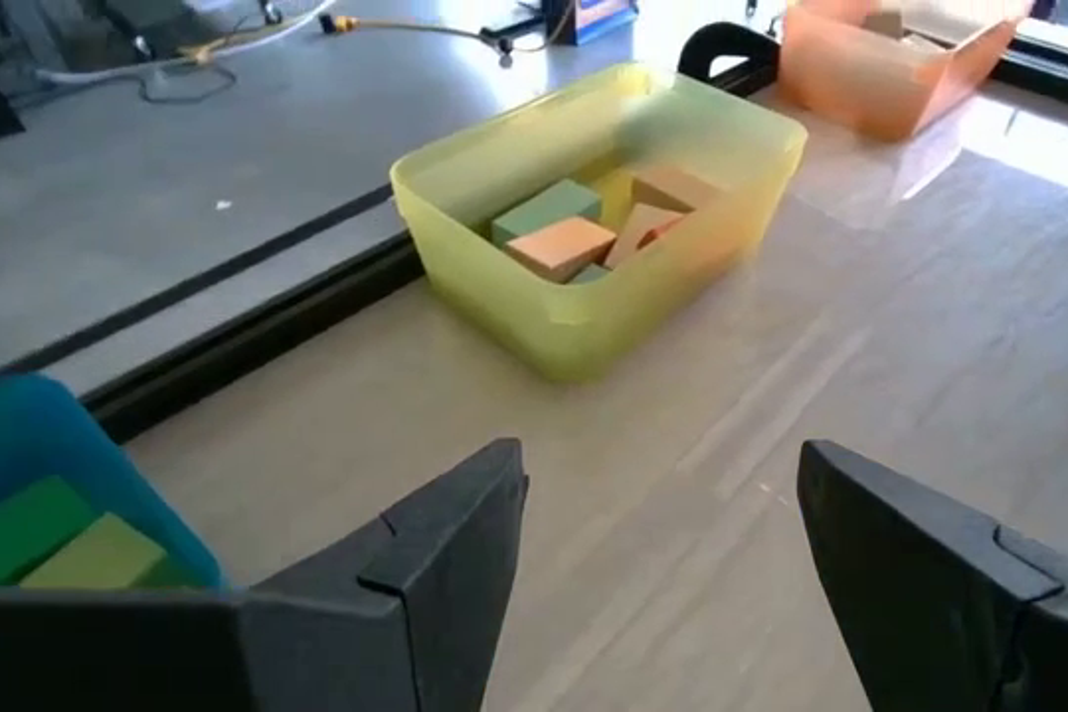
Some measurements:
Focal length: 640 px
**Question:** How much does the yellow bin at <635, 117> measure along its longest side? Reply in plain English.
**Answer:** That's around 8.1 inches.

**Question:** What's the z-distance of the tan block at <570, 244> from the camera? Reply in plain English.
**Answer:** 12.9 inches or so.

